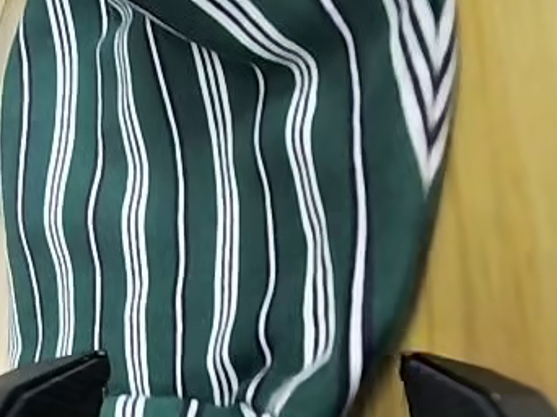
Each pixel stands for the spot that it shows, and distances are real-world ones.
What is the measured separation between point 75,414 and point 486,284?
3.13 inches

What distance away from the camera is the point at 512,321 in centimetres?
9.2

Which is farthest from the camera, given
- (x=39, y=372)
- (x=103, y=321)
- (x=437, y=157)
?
(x=103, y=321)

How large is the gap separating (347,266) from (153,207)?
0.08 meters

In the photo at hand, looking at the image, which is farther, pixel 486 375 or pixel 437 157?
pixel 437 157

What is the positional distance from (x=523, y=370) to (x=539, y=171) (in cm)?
3.6

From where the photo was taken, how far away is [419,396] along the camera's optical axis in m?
0.08

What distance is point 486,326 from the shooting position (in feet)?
0.31

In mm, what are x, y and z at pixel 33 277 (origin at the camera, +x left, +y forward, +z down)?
(126, 244, 35)

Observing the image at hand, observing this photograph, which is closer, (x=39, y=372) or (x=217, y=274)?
(x=39, y=372)

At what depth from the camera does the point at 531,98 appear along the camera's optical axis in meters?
0.10

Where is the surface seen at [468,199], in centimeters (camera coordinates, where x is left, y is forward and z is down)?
(-3.8, 10.4, -0.1)

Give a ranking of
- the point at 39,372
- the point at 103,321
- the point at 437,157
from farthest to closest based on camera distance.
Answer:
the point at 103,321 → the point at 437,157 → the point at 39,372

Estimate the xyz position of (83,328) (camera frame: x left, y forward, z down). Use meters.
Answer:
(0.084, 0.201, 0.051)

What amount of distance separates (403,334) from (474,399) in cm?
3.9

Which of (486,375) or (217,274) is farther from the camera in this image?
(217,274)

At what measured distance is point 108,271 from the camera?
191 mm

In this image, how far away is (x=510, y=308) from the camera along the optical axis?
93 mm

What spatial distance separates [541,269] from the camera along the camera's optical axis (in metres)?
0.09

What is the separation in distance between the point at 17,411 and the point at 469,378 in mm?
64

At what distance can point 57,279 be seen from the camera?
0.23m

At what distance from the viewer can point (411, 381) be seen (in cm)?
8.7

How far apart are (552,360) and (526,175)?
0.04 metres
